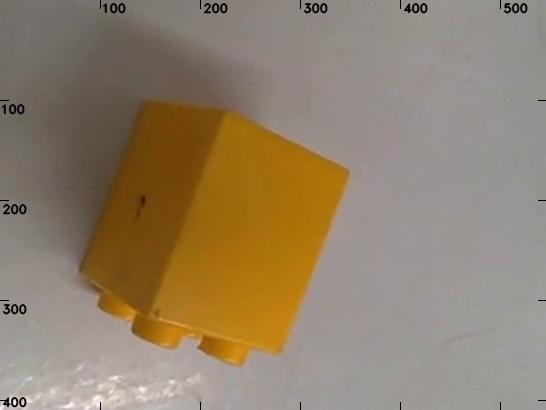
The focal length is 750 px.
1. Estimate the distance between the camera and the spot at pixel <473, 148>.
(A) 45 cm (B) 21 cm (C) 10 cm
(B)
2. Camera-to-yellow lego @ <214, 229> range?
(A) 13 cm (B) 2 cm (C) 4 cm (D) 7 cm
(A)
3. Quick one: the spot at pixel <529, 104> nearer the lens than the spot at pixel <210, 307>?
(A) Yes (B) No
(B)
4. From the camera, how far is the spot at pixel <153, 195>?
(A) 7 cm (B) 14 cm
(B)
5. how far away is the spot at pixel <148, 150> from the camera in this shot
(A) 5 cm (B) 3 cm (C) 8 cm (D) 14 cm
(D)
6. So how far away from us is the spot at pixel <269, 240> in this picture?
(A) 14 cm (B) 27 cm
(A)
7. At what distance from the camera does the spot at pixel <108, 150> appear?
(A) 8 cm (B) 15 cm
(B)
